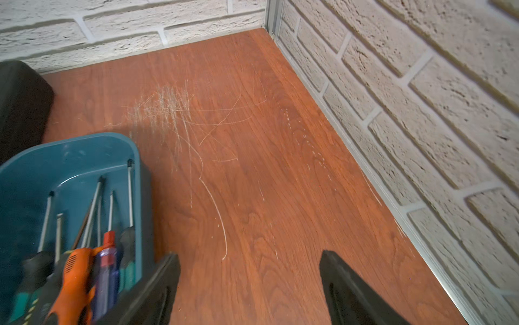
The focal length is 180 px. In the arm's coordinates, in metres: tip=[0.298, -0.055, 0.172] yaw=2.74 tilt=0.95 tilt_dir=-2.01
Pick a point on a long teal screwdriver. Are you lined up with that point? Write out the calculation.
Long teal screwdriver: at (127, 270)
Going straight down, the gripper lands at: (247, 265)
Gap right in the image ≈ -0.135 m
Gap up in the image ≈ -0.006 m
Image right, in the arm's axes = (cos(yaw), sin(yaw)) = (cos(2.74), sin(2.74)) = (-0.920, 0.391)
Image up, in the arm's axes = (-sin(yaw), cos(yaw)) = (-0.391, -0.920)
Move = gap right × image right + gap up × image up = -0.135 × (-0.920, 0.391) + (-0.006) × (-0.391, -0.920) = (0.127, -0.047) m
New position = tip + move = (0.298, -0.055) + (0.127, -0.047) = (0.425, -0.102) m
Length of the move = √(0.127² + (-0.047)²) = 0.135 m
Lined up (within 0.02 m)? 0.135 ≥ 0.02, so no
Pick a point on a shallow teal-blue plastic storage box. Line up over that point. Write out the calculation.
Shallow teal-blue plastic storage box: at (63, 166)
Going straight down, the gripper lands at: (247, 265)
Gap right in the image ≈ -0.261 m
Gap up in the image ≈ 0.111 m
Image right, in the arm's axes = (cos(yaw), sin(yaw)) = (cos(2.74), sin(2.74)) = (-0.920, 0.391)
Image up, in the arm's axes = (-sin(yaw), cos(yaw)) = (-0.391, -0.920)
Move = gap right × image right + gap up × image up = -0.261 × (-0.920, 0.391) + 0.111 × (-0.391, -0.920) = (0.197, -0.204) m
New position = tip + move = (0.298, -0.055) + (0.197, -0.204) = (0.495, -0.259) m
Length of the move = √(0.197² + (-0.204)²) = 0.284 m
Lined up before the move (within 0.02 m)? 0.284 ≥ 0.02, so no
